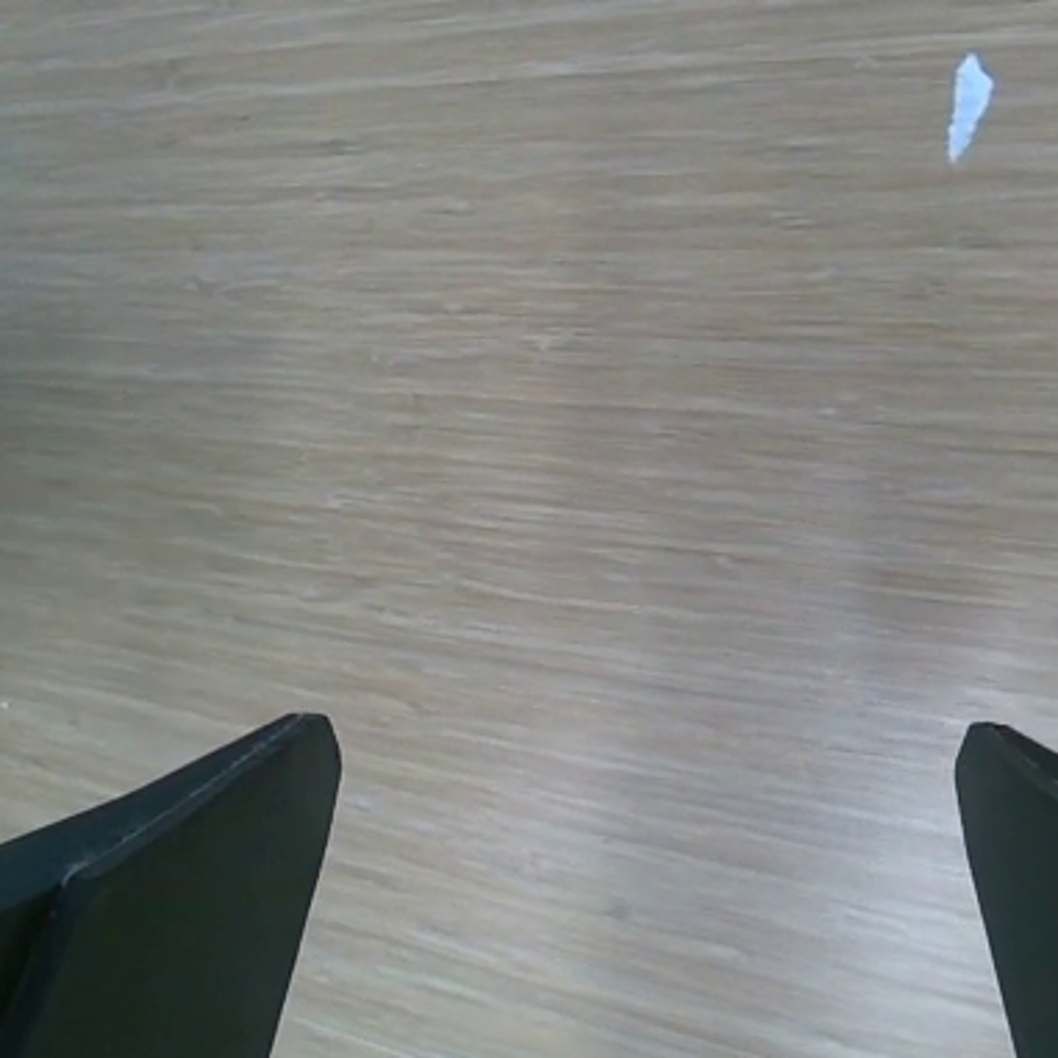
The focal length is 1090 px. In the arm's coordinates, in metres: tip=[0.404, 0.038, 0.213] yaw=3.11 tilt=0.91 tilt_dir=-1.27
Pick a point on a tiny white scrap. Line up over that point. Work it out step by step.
Tiny white scrap: pixel (973, 87)
Going straight down, the gripper lands at: (905, 657)
Offset right in the picture ≈ 0.019 m
Offset up in the picture ≈ 0.167 m
Picture right, in the arm's axes = (cos(yaw), sin(yaw)) = (cos(3.11), sin(3.11)) = (-1.000, 0.032)
Picture up, in the arm's axes = (-sin(yaw), cos(yaw)) = (-0.032, -1.000)
Move = offset right · picture right + offset up · picture up = 0.019 · (-1.000, 0.032) + 0.167 · (-0.032, -1.000) = (-0.024, -0.166) m
New position = tip + move = (0.404, 0.038) + (-0.024, -0.166) = (0.380, -0.128) m
Length of the move = √((-0.024)² + (-0.166)²) = 0.168 m
Lined up before the move (within 0.02 m)? 0.168 ≥ 0.02, so no
